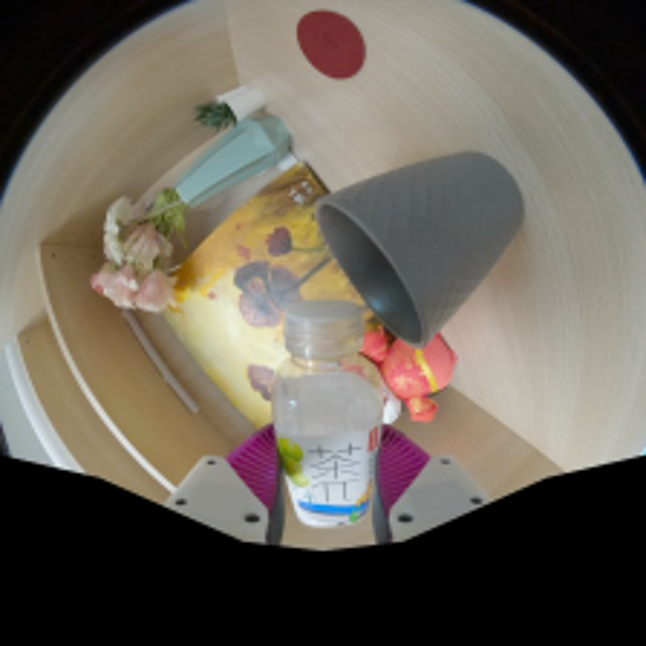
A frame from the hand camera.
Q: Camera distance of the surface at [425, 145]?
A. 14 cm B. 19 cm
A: A
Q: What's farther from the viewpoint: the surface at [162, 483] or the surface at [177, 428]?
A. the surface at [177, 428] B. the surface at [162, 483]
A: A
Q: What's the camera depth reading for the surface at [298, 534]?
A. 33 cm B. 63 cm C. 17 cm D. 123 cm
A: A
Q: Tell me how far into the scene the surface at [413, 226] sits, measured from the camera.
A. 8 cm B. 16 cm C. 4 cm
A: A
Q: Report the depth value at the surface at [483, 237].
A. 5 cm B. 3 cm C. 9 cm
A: C
